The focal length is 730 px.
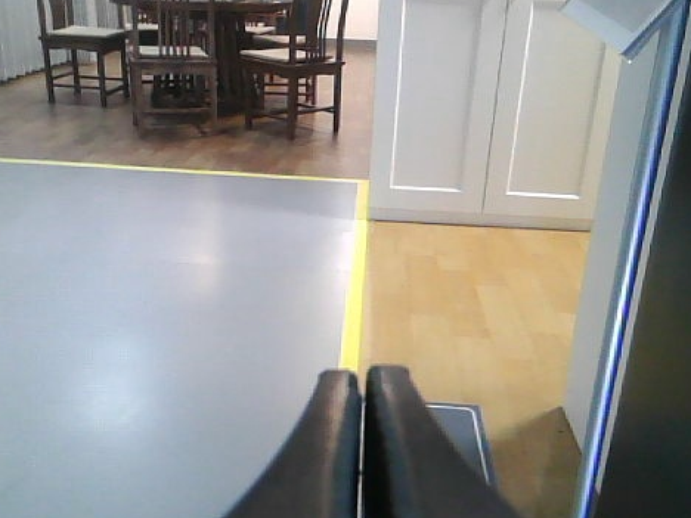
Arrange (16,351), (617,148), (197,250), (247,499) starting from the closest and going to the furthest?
(247,499) → (617,148) → (16,351) → (197,250)

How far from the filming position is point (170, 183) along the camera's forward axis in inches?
135.56

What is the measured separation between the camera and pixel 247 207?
3156 mm

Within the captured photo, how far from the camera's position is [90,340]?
6.804ft

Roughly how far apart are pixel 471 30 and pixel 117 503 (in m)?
2.228

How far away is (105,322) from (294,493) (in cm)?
220.7

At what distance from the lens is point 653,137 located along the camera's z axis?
0.755 m

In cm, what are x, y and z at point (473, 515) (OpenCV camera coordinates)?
(1.3, 2.7, 7.7)

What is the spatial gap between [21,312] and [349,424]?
235.6 centimetres

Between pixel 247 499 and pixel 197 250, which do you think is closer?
pixel 247 499

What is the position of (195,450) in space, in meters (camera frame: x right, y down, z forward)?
(-0.331, 0.425, 1.634)

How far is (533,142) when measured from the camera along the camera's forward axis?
3.027 meters

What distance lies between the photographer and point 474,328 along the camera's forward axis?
219.3 cm

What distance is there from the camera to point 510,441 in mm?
1694

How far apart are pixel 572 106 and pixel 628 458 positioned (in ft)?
6.713

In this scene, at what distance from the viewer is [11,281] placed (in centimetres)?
243.1

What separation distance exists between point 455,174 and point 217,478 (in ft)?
6.192

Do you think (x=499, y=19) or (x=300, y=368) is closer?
(x=300, y=368)

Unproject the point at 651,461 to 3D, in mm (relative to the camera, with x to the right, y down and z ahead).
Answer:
(480, 317, 1146)

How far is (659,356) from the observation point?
1.129 m

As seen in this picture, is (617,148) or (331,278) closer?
(617,148)

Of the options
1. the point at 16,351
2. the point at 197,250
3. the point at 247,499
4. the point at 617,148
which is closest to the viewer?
the point at 247,499

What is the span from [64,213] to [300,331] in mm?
1428
